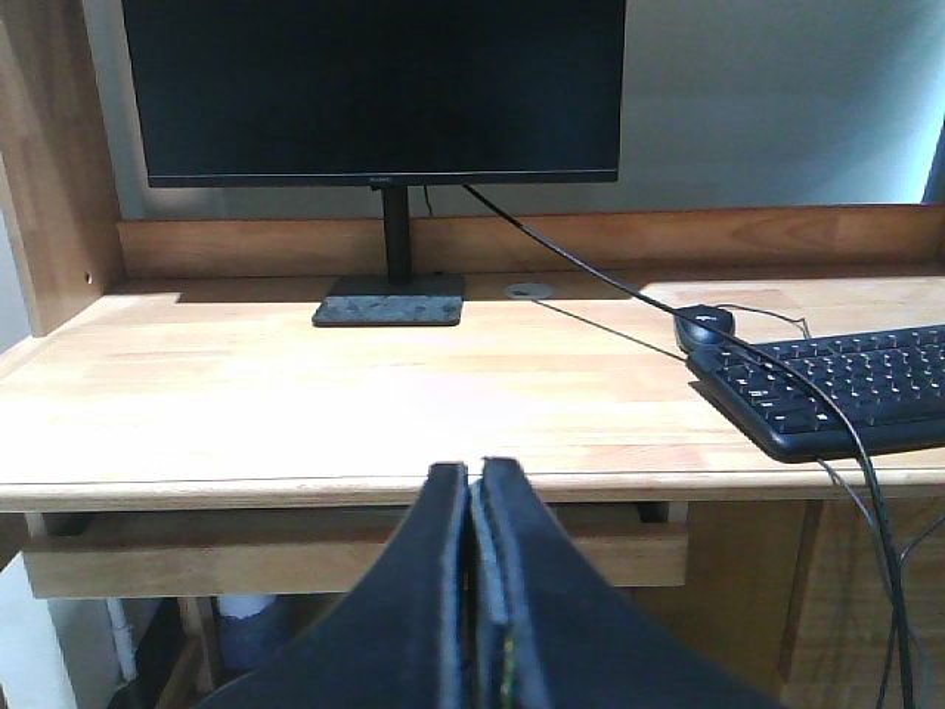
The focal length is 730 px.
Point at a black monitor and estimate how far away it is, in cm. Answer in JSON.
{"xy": [371, 89], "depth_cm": 80.3}
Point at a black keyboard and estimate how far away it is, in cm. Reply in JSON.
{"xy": [842, 389], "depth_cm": 61.4}
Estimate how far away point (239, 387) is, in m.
0.700
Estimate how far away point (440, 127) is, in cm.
81.9
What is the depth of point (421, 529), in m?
0.092
